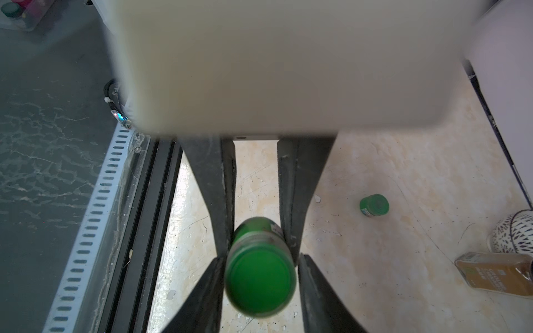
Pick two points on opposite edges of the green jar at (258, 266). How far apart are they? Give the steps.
True span ≈ 3.1 cm
Edge pixels: (225, 274), (292, 260)
Span in pixels = √((292 - 225)² + (274 - 260)²) = 68 px
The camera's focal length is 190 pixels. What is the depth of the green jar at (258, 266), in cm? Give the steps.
Distance from the camera = focal length · true span / span in pixels = 190 · 3.1 / 68 = 8.7 cm
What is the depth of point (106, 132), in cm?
35.8
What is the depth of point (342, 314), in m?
0.061
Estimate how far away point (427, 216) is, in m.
0.354
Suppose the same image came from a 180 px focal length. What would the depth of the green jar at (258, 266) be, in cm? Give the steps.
Distance from the camera = focal length · true span / span in pixels = 180 · 3.1 / 68 = 8.2 cm
